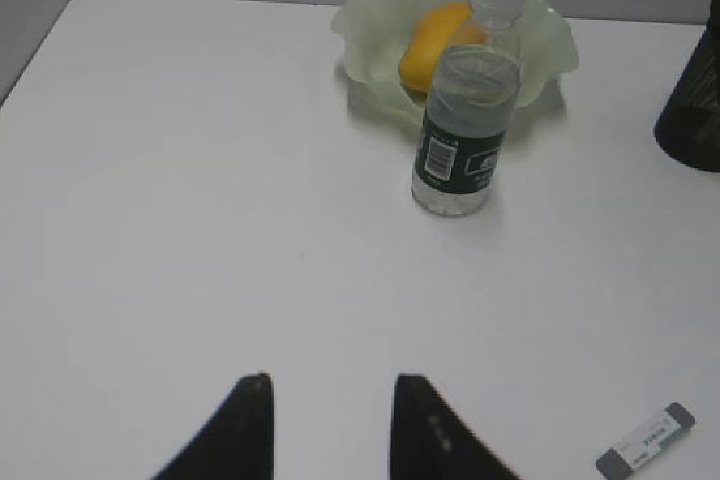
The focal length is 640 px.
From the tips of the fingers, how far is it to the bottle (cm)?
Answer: ~33.4 cm
